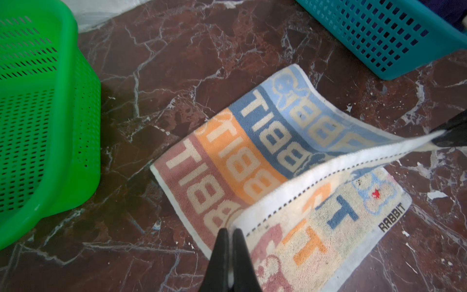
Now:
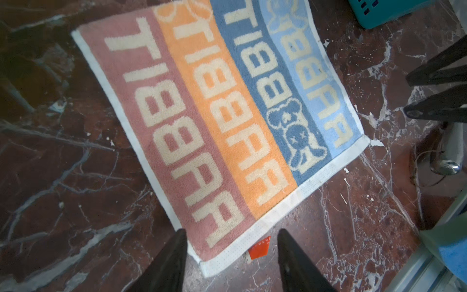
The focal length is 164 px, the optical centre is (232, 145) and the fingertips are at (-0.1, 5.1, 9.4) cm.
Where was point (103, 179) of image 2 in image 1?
[191, 278]
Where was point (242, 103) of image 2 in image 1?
[269, 176]
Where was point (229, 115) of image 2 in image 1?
[260, 189]
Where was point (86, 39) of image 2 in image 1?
[156, 167]
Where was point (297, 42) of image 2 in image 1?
[305, 108]
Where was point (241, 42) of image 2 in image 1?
[258, 127]
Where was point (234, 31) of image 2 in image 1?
[251, 120]
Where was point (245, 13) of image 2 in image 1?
[257, 102]
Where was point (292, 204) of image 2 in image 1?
[345, 274]
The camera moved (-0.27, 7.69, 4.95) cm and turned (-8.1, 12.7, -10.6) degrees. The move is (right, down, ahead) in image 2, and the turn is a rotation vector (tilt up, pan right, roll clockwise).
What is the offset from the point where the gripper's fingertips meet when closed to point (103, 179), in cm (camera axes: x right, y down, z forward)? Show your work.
In image 1: (191, 278)
Lens distortion: small, but non-square pixels can throw off triangulation
Depth ≈ 14.7 cm
Right of the camera ≈ -11.6 cm
Down from the camera ≈ 2.9 cm
Offset = (right, down, depth) - fingertips = (-11.6, 2.9, 14.7) - (-0.1, 5.1, 9.4) = (-11.5, -2.2, 5.3) cm
Between the fingers? no
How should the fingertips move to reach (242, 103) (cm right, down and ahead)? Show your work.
In image 1: (269, 176)
Lens distortion: small, but non-square pixels can throw off triangulation
Depth ≈ 18.7 cm
Right of the camera ≈ 1.1 cm
Down from the camera ≈ -4.4 cm
Offset = (right, down, depth) - fingertips = (1.1, -4.4, 18.7) - (-0.1, 5.1, 9.4) = (1.2, -9.5, 9.3) cm
Between the fingers? no
